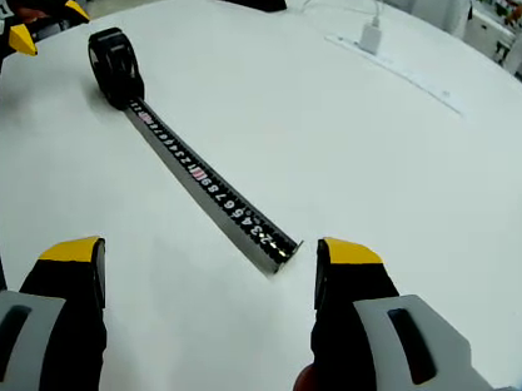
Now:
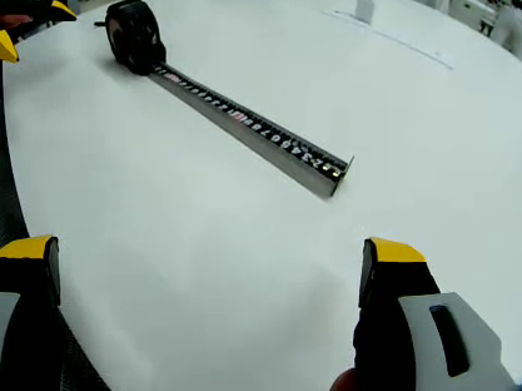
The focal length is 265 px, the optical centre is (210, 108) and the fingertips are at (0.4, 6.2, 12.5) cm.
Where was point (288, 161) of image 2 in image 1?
[237, 231]
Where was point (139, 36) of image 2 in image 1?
[114, 71]
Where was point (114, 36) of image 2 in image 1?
[94, 67]
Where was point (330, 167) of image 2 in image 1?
[278, 246]
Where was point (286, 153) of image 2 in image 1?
[235, 223]
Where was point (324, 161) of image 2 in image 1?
[274, 237]
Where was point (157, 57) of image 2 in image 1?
[135, 91]
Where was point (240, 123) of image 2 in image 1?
[198, 182]
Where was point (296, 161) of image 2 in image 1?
[244, 233]
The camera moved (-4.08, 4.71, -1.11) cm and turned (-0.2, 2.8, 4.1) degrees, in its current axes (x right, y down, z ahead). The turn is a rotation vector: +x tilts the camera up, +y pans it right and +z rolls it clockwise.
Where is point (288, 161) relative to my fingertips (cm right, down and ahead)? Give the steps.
Match in image 1: (237, 231)
Lens distortion: too large to triangulate
Depth: about 18.9 cm
Right of the camera: about 5.8 cm
Down from the camera: about 3.9 cm
From the fingertips = (right, down, depth) - fingertips = (5.8, 3.9, 18.9) - (0.4, 6.2, 12.5) = (5.4, -2.3, 6.4) cm
Is that point where the fingertips would close? no
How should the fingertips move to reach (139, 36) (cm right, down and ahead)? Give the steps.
Match in image 1: (114, 71)
Lens distortion: small
Without the rotation = (114, 71) rotated by (0.2, -2.8, -4.1) degrees = (97, 77)
Disparity in x = 97 - 139 = -42 px
Pixels from centre = 97 - 210 = -113 px
Depth = (focal length * move right - pixels from centre * move ahead) / disparity = (265 * (-4.08) - (-113) * (-1.11)) / (-42) = (-1081.2 - 125.43) / (-42) = -1206.63 / (-42) = 28.7 cm
Right of the camera: about -8.0 cm
Down from the camera: about -8.2 cm
From the fingertips = (right, down, depth) - fingertips = (-8.0, -8.2, 28.7) - (0.4, 6.2, 12.5) = (-8.4, -14.4, 16.2) cm
Is that point where the fingertips would close? no
